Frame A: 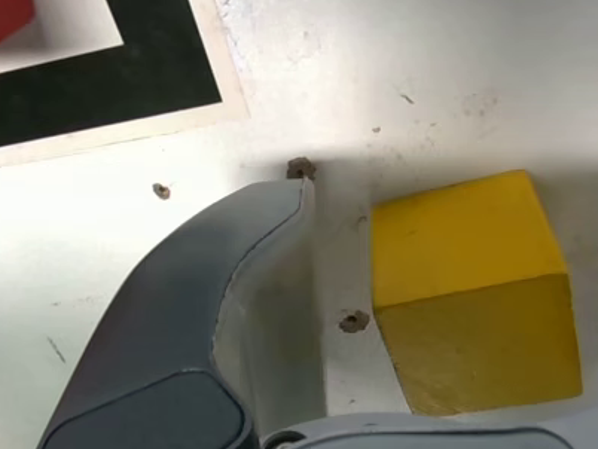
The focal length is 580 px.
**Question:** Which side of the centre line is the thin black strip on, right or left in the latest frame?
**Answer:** Left.

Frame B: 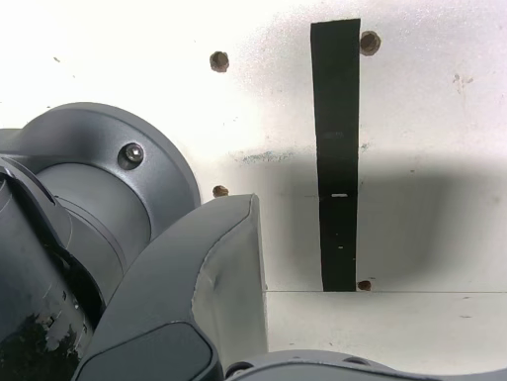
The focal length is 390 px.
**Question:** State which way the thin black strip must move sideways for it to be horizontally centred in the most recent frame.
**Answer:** Left.

